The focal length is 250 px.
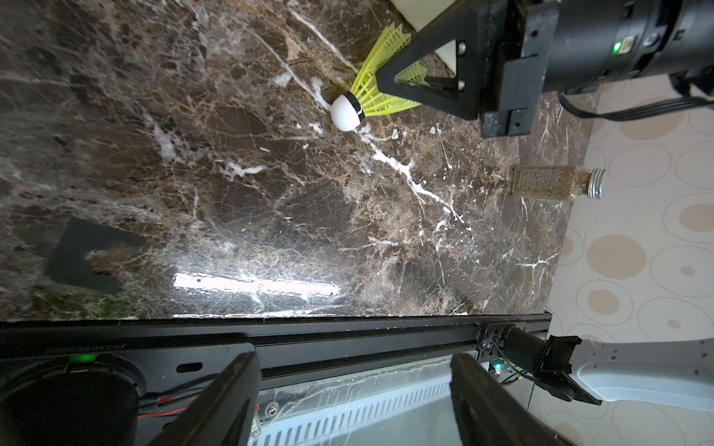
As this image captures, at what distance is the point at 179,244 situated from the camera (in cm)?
17.2

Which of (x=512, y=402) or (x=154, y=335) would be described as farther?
(x=154, y=335)

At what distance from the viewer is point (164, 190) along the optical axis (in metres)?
0.162

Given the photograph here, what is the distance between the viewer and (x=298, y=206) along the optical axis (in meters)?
0.217

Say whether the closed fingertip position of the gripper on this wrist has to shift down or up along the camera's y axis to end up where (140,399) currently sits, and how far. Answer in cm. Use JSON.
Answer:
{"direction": "down", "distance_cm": 5.9}

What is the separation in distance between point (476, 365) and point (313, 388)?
216 mm

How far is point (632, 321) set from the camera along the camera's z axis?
23.31 inches

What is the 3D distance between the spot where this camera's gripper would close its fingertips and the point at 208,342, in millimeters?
144

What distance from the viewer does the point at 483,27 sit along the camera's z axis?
0.475 feet

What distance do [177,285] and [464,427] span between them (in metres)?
0.186

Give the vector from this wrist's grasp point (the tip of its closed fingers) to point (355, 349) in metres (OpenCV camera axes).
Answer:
(0.003, 0.084, 0.186)

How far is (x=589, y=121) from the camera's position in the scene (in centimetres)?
64.7

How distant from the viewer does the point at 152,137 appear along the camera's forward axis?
154 millimetres

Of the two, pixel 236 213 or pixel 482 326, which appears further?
pixel 482 326

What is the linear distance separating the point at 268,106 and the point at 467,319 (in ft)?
1.379

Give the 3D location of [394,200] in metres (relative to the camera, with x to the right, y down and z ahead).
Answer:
(0.046, -0.023, 0.282)

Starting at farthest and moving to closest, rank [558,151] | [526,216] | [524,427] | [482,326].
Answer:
1. [558,151]
2. [526,216]
3. [482,326]
4. [524,427]

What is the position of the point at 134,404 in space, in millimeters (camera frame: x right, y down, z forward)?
(-142, 110, 161)

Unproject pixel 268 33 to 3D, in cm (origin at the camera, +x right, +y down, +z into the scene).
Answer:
(-6.2, -13.0, 18.2)

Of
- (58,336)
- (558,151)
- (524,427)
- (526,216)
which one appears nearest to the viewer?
(524,427)

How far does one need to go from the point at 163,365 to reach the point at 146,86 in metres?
0.169

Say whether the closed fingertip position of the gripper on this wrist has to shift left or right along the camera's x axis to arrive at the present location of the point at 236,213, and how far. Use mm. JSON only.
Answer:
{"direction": "left", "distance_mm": 88}

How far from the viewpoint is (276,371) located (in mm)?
230

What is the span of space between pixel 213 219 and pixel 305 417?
0.675 ft

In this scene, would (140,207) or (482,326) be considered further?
(482,326)

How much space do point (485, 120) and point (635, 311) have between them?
0.773 m

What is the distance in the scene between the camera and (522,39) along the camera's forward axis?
128mm
